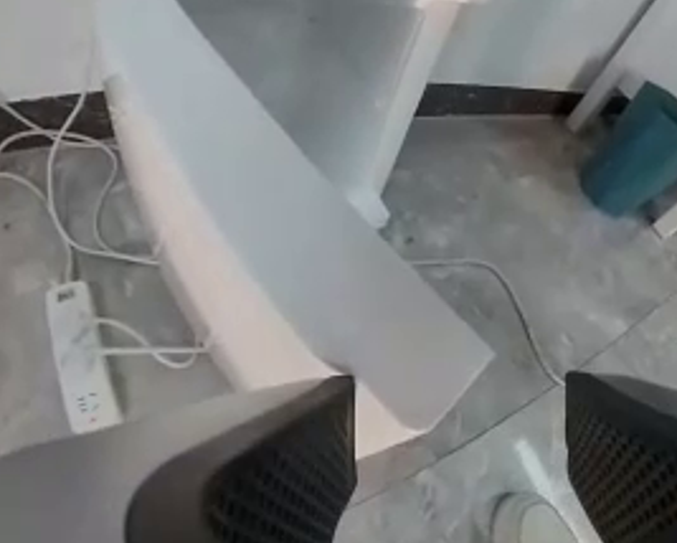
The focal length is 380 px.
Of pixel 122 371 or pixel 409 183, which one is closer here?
pixel 122 371

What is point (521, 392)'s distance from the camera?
0.518 meters

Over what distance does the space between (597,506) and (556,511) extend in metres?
0.497

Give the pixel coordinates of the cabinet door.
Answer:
(292, 214)

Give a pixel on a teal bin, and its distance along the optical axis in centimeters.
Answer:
[645, 148], 58.9 centimeters

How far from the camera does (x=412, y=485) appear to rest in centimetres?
44.5

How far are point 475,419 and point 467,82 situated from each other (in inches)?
26.58

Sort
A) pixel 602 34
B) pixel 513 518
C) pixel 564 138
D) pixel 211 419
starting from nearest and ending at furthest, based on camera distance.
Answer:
pixel 211 419 → pixel 513 518 → pixel 602 34 → pixel 564 138

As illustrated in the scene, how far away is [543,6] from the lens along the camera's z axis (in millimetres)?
579

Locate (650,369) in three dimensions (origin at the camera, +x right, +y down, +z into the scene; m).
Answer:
(0.556, 0.213, 0.561)

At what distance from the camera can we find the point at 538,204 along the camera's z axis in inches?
28.75

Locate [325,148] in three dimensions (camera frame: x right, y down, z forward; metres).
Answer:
(-0.022, -0.164, 0.510)

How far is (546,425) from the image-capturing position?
0.494 metres

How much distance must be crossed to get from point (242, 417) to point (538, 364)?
1.900ft

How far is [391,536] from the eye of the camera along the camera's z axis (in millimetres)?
414

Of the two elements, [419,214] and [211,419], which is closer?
[211,419]

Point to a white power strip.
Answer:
(82, 351)

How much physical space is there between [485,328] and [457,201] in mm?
256

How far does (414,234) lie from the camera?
0.633 metres

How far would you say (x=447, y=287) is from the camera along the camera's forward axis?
0.592 metres
